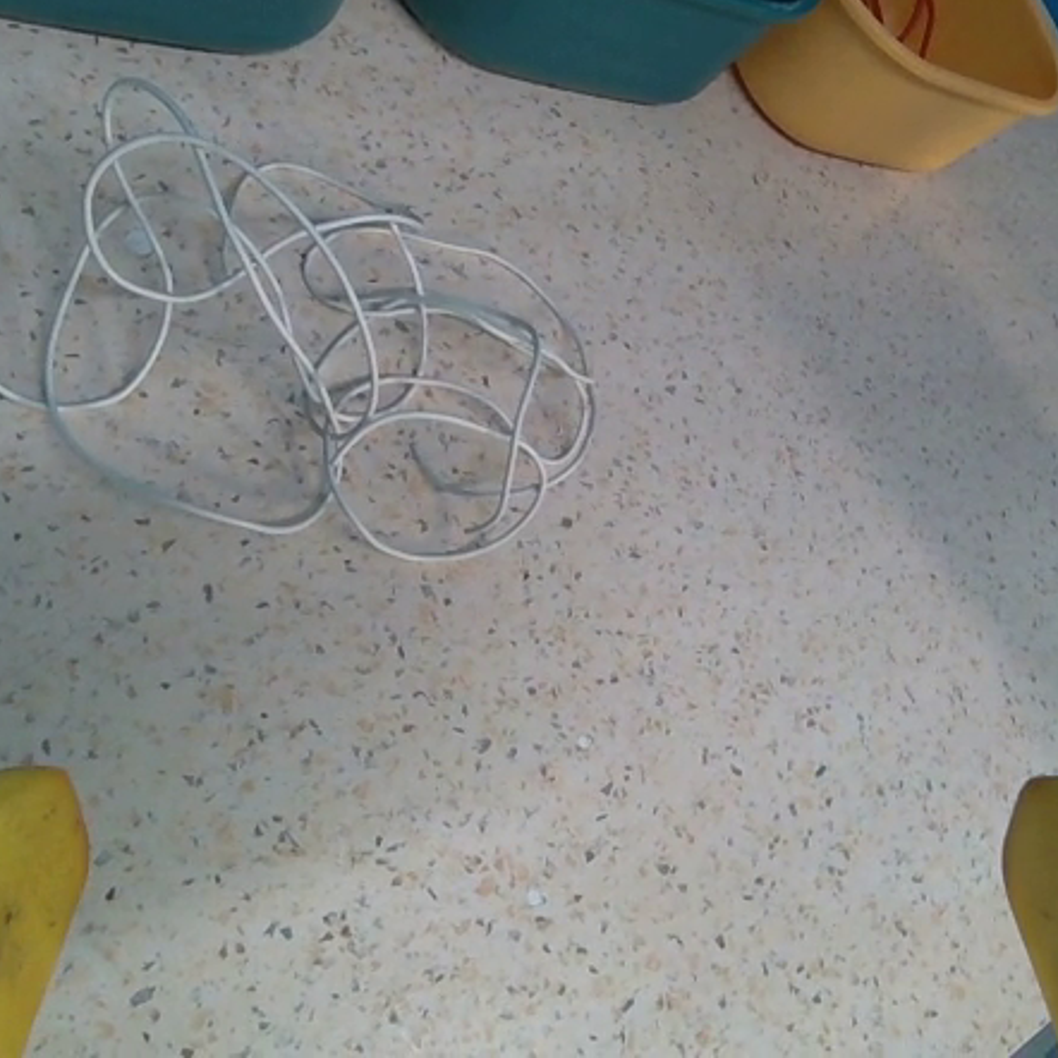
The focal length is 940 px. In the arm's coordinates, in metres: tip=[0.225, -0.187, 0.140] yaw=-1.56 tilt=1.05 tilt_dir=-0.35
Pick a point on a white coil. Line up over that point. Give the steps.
White coil: at (350, 405)
Where the gripper would land: (223, 888)
Error right in the picture ≈ 0.015 m
Error up in the picture ≈ 0.121 m
Picture right, in the arm's axes = (cos(yaw), sin(yaw)) = (cos(-1.56), sin(-1.56)) = (0.011, -1.000)
Picture up, in the arm's axes = (-sin(yaw), cos(yaw)) = (1.000, 0.011)
Move = error right × picture right + error up × picture up = 0.015 × (0.011, -1.000) + 0.121 × (1.000, 0.011) = (0.121, -0.014) m
Goal = tip + move = (0.225, -0.187) + (0.121, -0.014) = (0.346, -0.201) m
Length of the move = √(0.121² + (-0.014)²) = 0.122 m
Lined up before the move (within 0.02 m)? 0.122 ≥ 0.02, so no
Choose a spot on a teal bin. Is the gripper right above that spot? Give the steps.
Teal bin: at (542, 3)
Where the gripper would land: (223, 888)
Error right in the picture ≈ 0.047 m
Error up in the picture ≈ 0.257 m
Picture right, in the arm's axes = (cos(yaw), sin(yaw)) = (cos(-1.56), sin(-1.56)) = (0.011, -1.000)
Picture up, in the arm's axes = (-sin(yaw), cos(yaw)) = (1.000, 0.011)
Move = error right × picture right + error up × picture up = 0.047 × (0.011, -1.000) + 0.257 × (1.000, 0.011) = (0.258, -0.044) m
Goal = tip + move = (0.225, -0.187) + (0.258, -0.044) = (0.483, -0.231) m
Length of the move = √(0.258² + (-0.044)²) = 0.262 m
Lined up (within 0.02 m)? 0.262 ≥ 0.02, so no
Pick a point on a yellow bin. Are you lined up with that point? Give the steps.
Yellow bin: at (846, 89)
Where the gripper would land: (223, 888)
Error right in the picture ≈ 0.189 m
Error up in the picture ≈ 0.303 m
Picture right, in the arm's axes = (cos(yaw), sin(yaw)) = (cos(-1.56), sin(-1.56)) = (0.011, -1.000)
Picture up, in the arm's axes = (-sin(yaw), cos(yaw)) = (1.000, 0.011)
Move = error right × picture right + error up × picture up = 0.189 × (0.011, -1.000) + 0.303 × (1.000, 0.011) = (0.305, -0.186) m
Goal = tip + move = (0.225, -0.187) + (0.305, -0.186) = (0.530, -0.373) m
Length of the move = √(0.305² + (-0.186)²) = 0.357 m
Lined up (within 0.02 m)? 0.357 ≥ 0.02, so no
